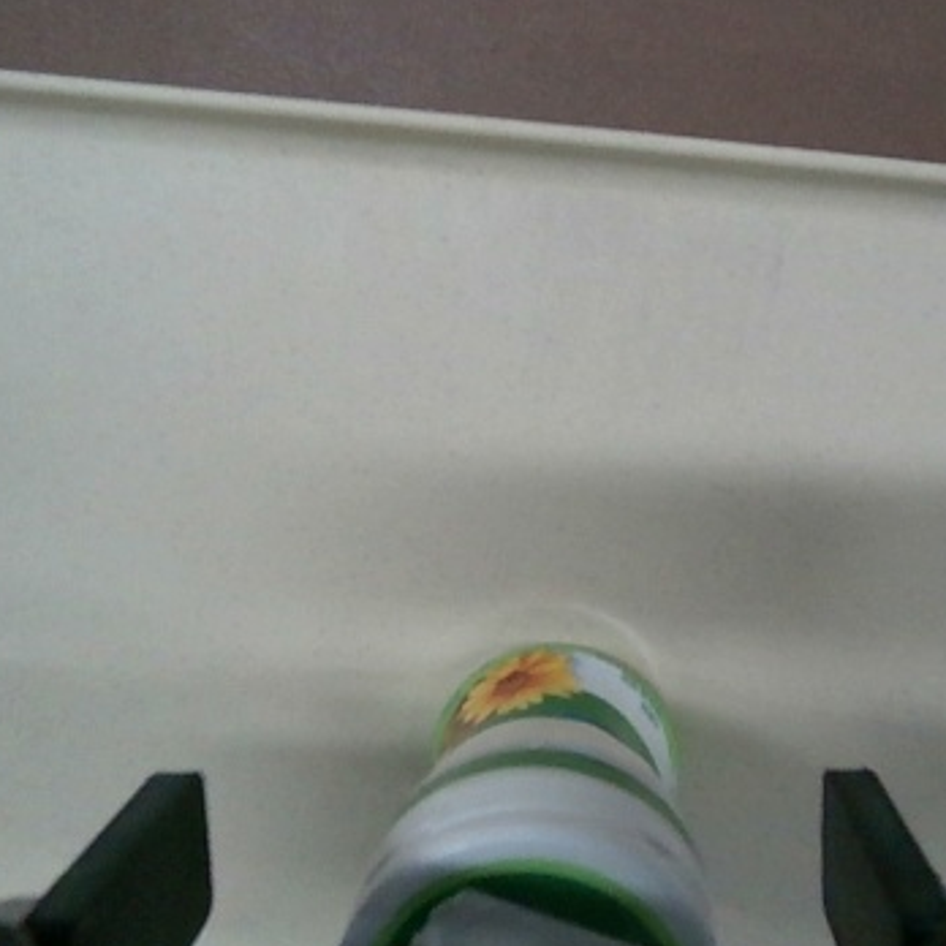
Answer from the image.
How far is the fingertip position from the tray located at 153,425? Measure in m. Tell me briefly. Estimated at 0.117 m.
